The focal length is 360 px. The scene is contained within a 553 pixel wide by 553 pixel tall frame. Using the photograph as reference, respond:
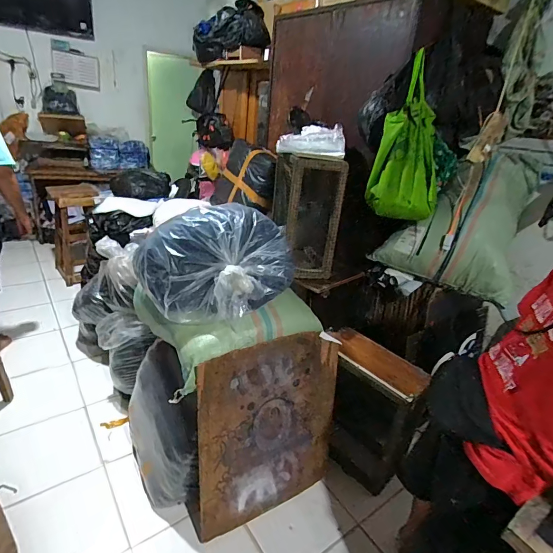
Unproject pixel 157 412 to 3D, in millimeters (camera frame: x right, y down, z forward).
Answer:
(-490, 561, 1507)

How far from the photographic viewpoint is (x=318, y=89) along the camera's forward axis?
223.2 cm

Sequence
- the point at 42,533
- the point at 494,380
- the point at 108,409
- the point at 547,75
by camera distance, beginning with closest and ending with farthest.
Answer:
1. the point at 494,380
2. the point at 42,533
3. the point at 108,409
4. the point at 547,75

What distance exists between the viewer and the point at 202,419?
1.223 metres

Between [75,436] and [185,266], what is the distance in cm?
119.5

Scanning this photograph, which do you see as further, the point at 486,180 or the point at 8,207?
the point at 8,207

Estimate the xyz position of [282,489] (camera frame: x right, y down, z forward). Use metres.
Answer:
(0.027, 0.897, 1.538)

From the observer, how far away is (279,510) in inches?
60.45

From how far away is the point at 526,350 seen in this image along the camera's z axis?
81.7 centimetres

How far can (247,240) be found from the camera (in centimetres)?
130.5

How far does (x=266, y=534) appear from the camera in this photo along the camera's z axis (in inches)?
57.30

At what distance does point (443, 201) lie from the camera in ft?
5.742

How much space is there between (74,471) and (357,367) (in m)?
1.336

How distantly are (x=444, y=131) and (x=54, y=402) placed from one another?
8.943ft

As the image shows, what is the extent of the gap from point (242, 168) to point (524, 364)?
201.9 cm

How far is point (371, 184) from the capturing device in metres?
1.750

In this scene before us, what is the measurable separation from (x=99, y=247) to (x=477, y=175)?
1.889 meters

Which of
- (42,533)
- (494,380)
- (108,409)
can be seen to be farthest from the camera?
(108,409)

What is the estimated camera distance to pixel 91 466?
1651 millimetres

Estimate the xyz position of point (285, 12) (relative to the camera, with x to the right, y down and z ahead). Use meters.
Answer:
(0.061, -1.741, 2.405)

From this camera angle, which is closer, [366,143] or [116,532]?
[116,532]

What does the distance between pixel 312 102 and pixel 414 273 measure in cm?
126.8

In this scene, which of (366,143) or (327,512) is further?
(366,143)
